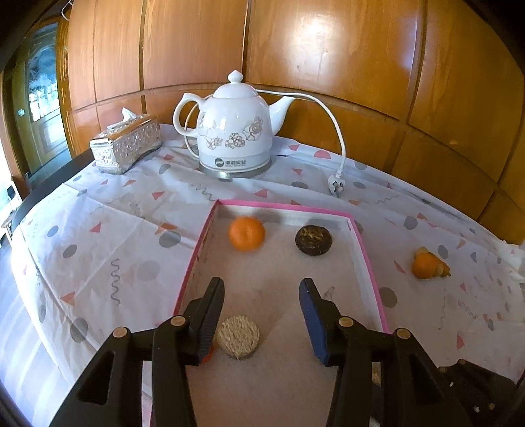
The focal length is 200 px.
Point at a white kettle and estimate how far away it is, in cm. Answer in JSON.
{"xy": [238, 125], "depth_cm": 29.9}
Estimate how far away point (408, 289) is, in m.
0.208
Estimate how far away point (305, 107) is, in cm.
39.1
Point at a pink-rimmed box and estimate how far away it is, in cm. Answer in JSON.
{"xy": [281, 386], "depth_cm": 13.1}
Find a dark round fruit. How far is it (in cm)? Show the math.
Location: (312, 239)
Edge pixels: (295, 237), (331, 244)
Span in the image = sqrt((331 - 295)^2 + (244 - 237)^2) = 37 px
Real span: about 4.5 cm
Depth = focal length * real span / span in the image = 200 * 4.5 / 37 = 24.3 cm
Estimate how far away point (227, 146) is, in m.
0.319
